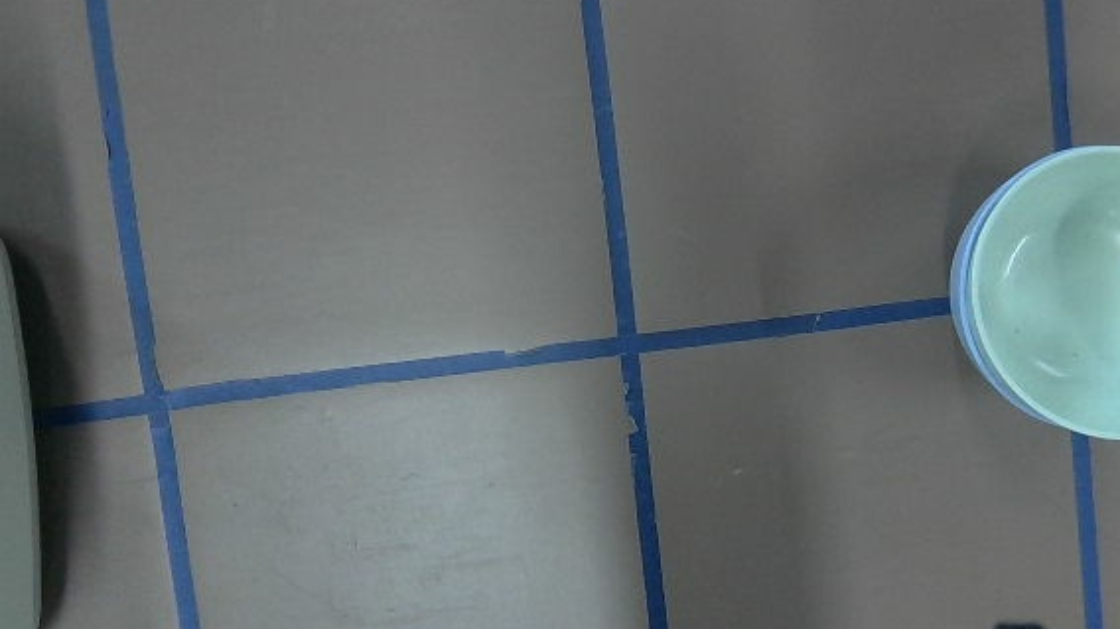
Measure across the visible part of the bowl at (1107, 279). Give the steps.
Physical size ≈ 13.5 cm
Edges: (1106, 146), (1106, 436)
Size in pixels = 436 - 146 = 290 px
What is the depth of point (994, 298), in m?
0.47
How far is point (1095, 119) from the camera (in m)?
0.49
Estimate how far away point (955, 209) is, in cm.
48.4
